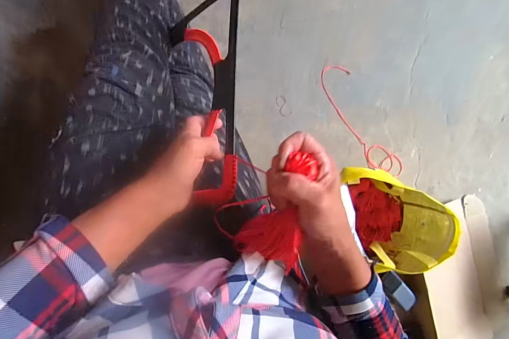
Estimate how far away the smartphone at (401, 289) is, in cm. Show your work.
Edge pixels: (382, 274), (412, 308)
Real size across the line of sight ≈ 12.9 cm
Size in pixels = √((412 − 382)² + (308 − 274)²) = 45 px
Focal length ≈ 280 px
Depth = focal length × real size ÷ size in pixels = 280 × 12.9 ÷ 45 = 80.3 cm
